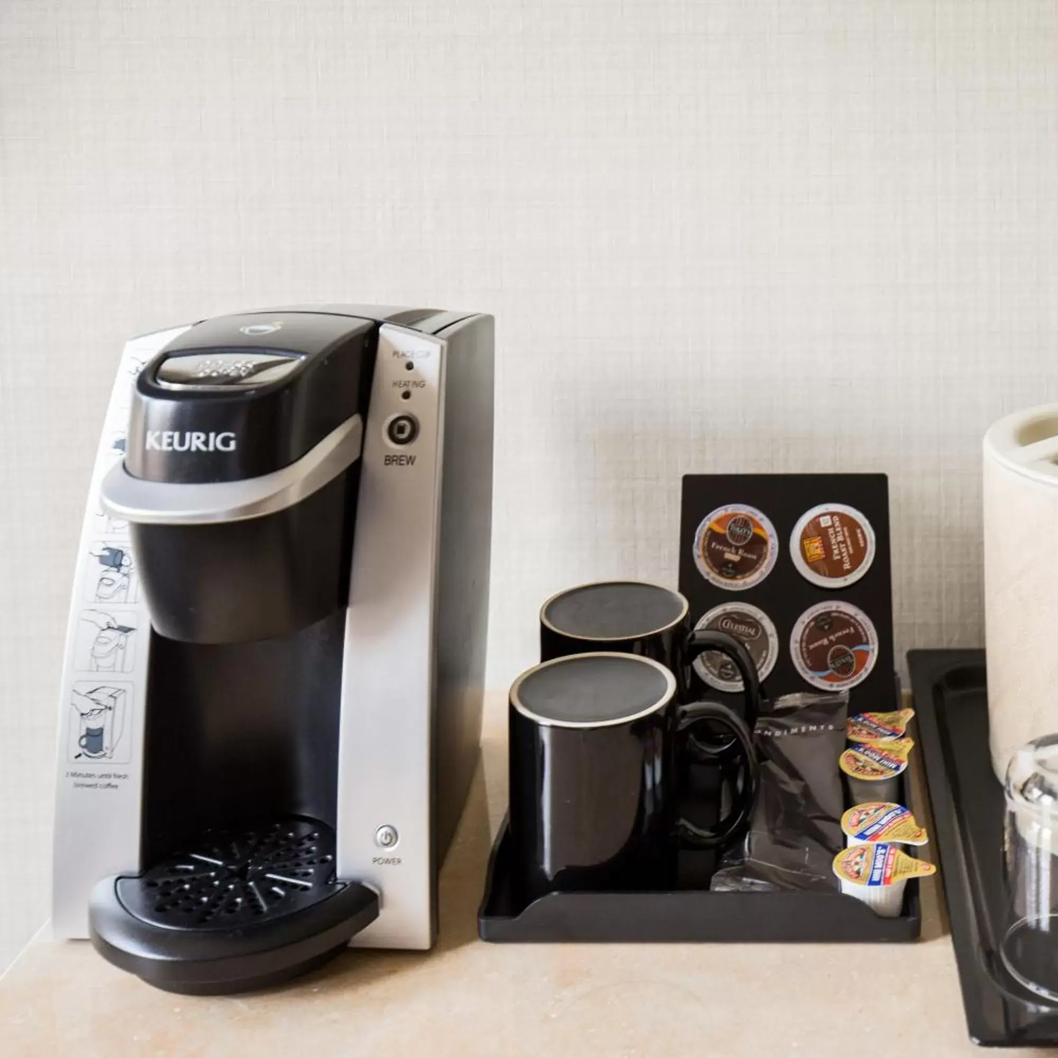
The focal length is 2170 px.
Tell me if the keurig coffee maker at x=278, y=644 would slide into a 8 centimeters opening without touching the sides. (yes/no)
No

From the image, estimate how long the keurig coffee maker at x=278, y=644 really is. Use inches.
12.0 inches

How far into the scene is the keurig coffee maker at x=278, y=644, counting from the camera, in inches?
38.8 inches

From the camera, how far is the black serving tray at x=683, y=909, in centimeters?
96.3 centimeters

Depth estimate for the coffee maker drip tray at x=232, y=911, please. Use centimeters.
93.4 centimeters

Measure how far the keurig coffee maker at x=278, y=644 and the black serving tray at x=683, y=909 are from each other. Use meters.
0.219 meters

